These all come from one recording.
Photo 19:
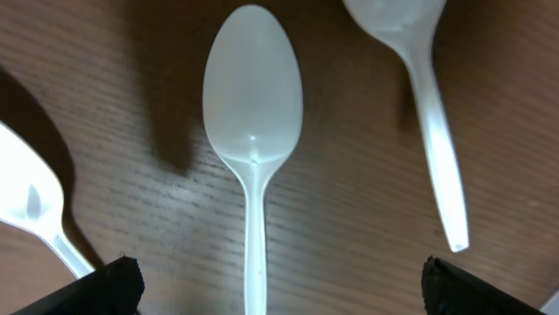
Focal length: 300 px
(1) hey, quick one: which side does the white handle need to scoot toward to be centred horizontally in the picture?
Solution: left
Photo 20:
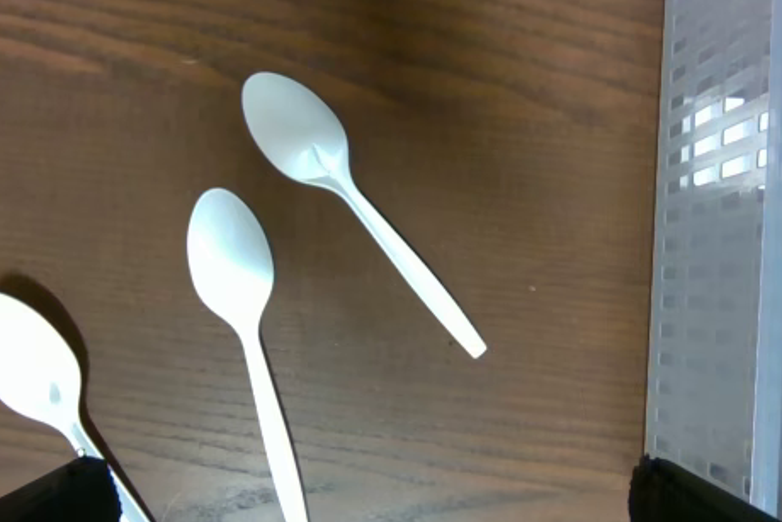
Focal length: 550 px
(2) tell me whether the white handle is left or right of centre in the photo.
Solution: left
